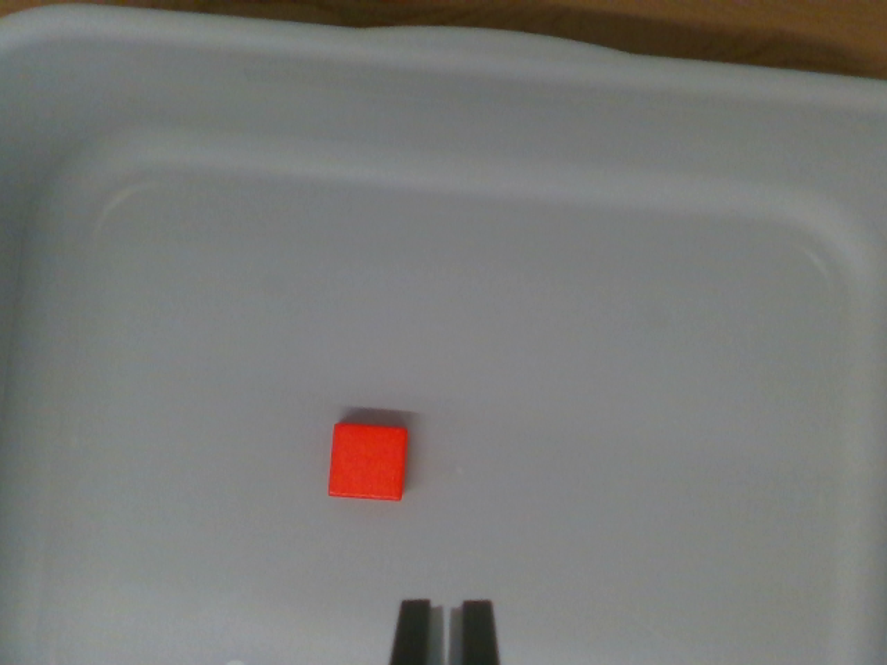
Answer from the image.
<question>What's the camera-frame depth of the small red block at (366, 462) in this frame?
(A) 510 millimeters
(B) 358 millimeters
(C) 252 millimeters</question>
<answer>(A)</answer>
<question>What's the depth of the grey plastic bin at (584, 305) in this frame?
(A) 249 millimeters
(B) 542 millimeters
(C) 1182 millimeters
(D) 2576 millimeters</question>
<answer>(B)</answer>
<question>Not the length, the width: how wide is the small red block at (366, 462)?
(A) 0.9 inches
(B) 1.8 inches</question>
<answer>(B)</answer>
